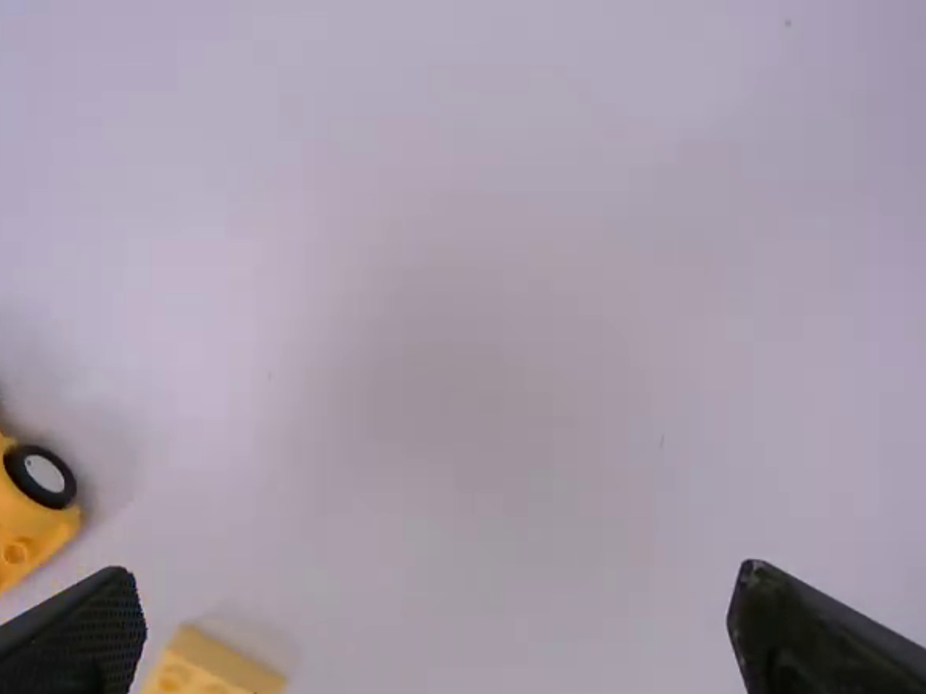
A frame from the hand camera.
1. Which sideways direction should the gripper take to stay clear of the car at (0, 492)?
right
2. Does pushing the gripper 0.2 m ahead make its fingertips overshoot the car at (0, 492)?
yes
